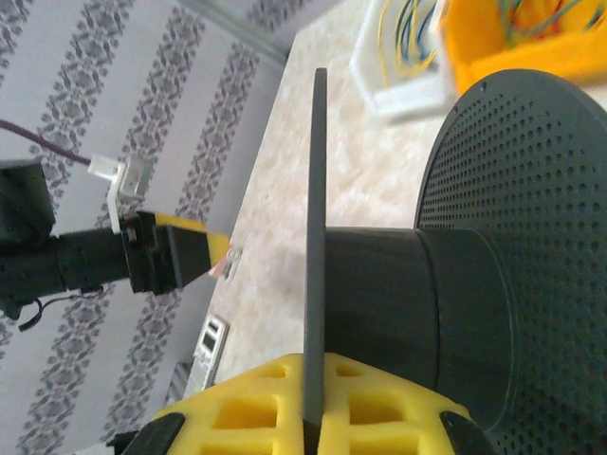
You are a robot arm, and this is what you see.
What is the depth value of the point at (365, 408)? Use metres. 0.072m.
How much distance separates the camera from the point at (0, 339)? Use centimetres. 63.9cm.
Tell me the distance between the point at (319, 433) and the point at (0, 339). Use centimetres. 79.7cm.
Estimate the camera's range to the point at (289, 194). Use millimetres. 605mm.
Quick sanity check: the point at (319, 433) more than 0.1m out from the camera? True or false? False.
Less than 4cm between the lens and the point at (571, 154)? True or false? False.
